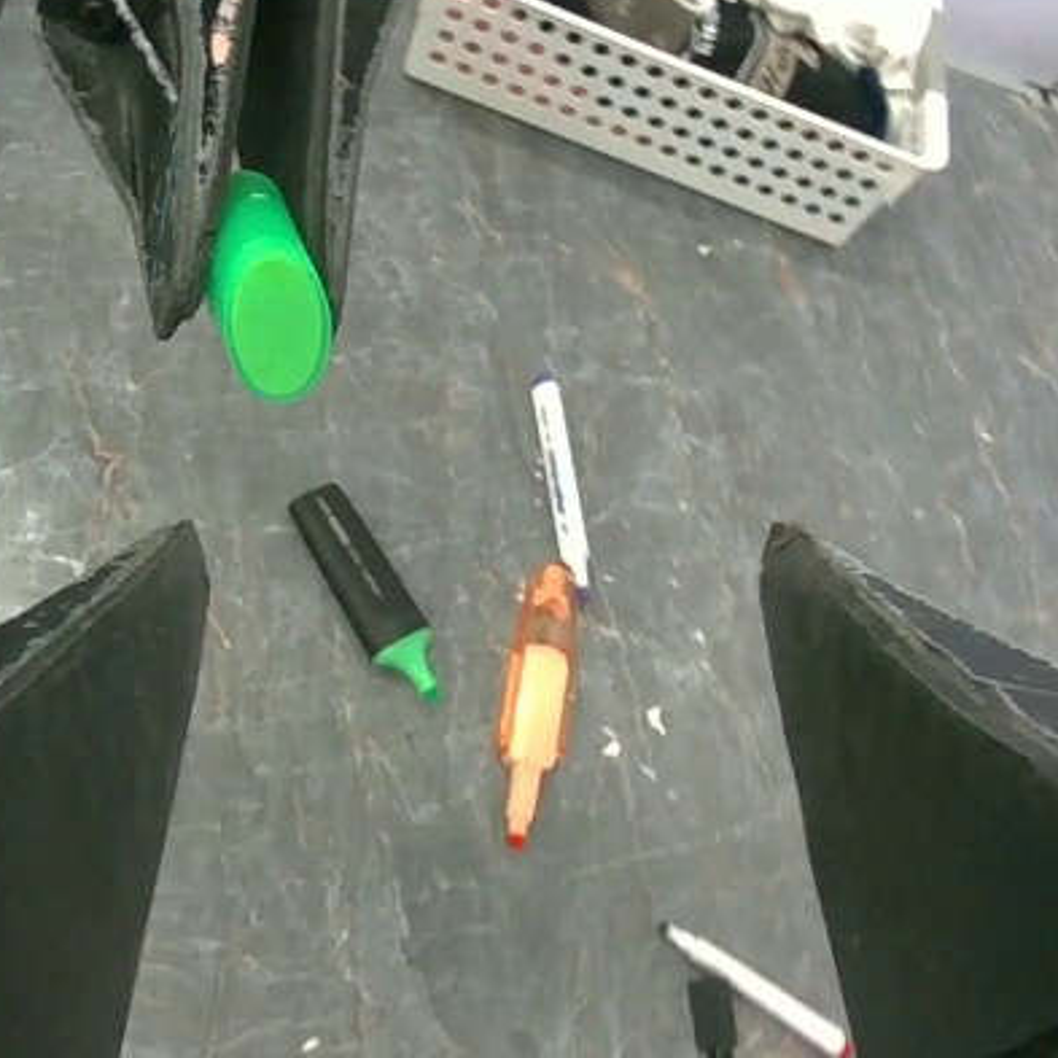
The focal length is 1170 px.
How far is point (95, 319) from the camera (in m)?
0.494
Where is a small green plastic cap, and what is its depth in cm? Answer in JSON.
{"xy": [267, 292], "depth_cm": 16.7}
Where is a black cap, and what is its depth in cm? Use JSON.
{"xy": [712, 992], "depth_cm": 43.1}
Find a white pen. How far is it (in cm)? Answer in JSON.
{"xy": [545, 383], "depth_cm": 54.6}
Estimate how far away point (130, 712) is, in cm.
11.8
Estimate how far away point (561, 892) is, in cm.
44.0
